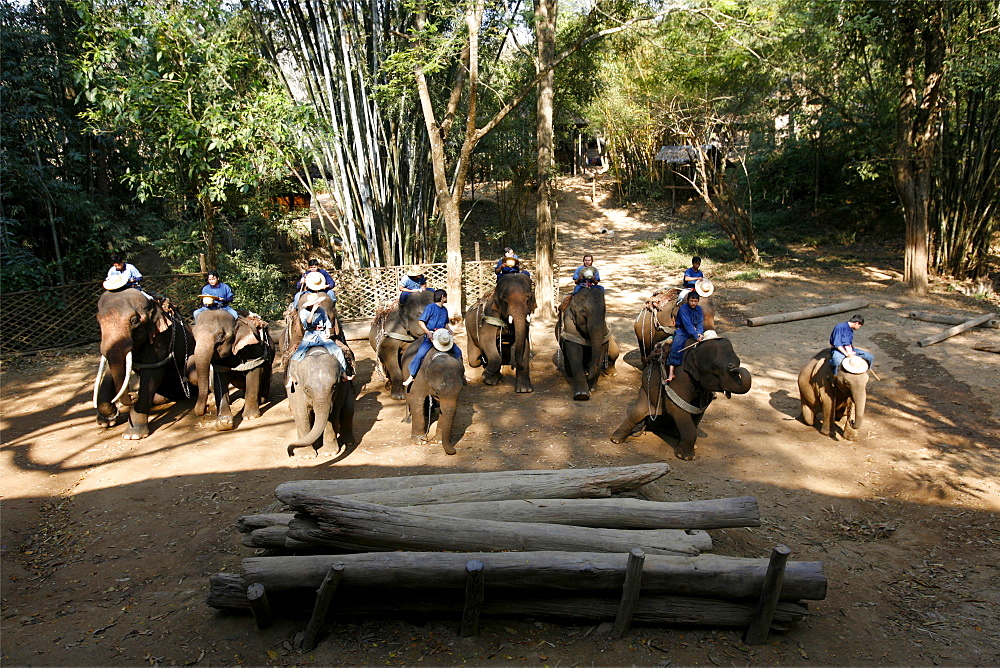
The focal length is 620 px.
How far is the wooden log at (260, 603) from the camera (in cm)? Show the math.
Edge pixels: (252, 583), (266, 628)
Actual span ≈ 29.0 cm
Span in pixels = √((266 - 252)² + (628 - 583)²) = 47 px
Depth = focal length × actual span / span in pixels = 620 × 29.0 / 47 = 382.6 cm
